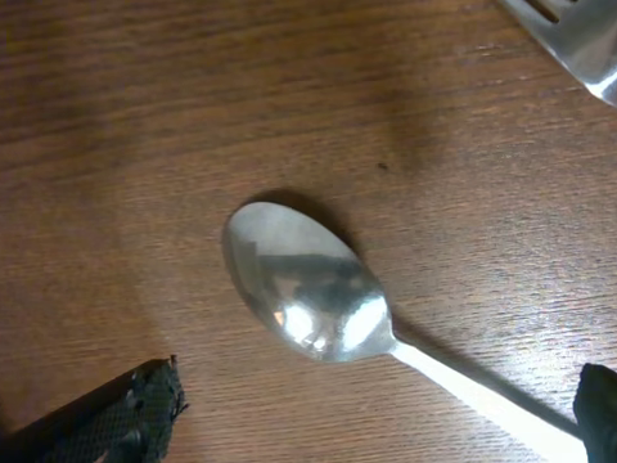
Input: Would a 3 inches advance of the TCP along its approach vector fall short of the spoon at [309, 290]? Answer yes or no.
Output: No
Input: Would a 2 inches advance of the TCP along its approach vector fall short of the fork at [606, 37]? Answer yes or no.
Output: Yes
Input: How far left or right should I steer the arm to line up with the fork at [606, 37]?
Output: 70 millimeters to the right
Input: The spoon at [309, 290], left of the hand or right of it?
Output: Left
